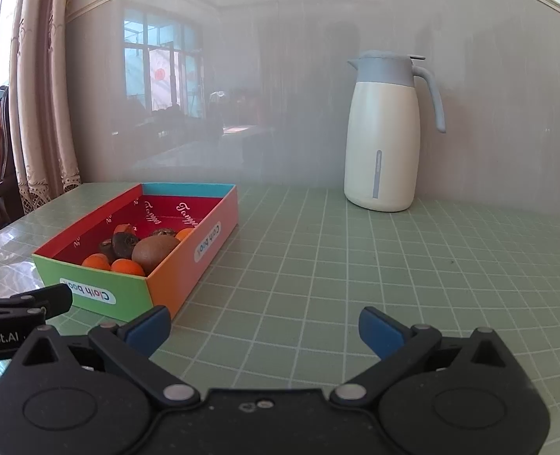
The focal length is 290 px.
From the camera, how far is the surface at <492, 308>? Roughly is fine. Reply in plain English.
Its depth is about 239 millimeters.
From the camera, how far is the white kettle near <382, 131>? Roughly is fine. Reply in plain English.
Its depth is about 416 millimeters.
From the camera, how far is the counter near <351, 272>? Roughly is fine. Reply in plain English.
Its depth is about 313 millimeters.
From the camera, how far is the surface at <94, 29>? Roughly is fine. Reply in plain English.
Its depth is about 542 millimeters.
From the camera, how far is the surface at <192, 135>? Roughly is fine. Reply in plain English.
Its depth is about 619 millimeters.
From the camera, how far is the surface at <49, 333>? Roughly is fine. Reply in plain English.
Its depth is about 66 millimeters.
If you measured from the camera, would the surface at <272, 115> or the surface at <189, 326> be closer? Reply in plain English.
The surface at <189, 326> is nearer the lens.
From the camera, how far is the surface at <85, 309>? Roughly is fine. Reply in plain English.
Its depth is about 236 millimeters.
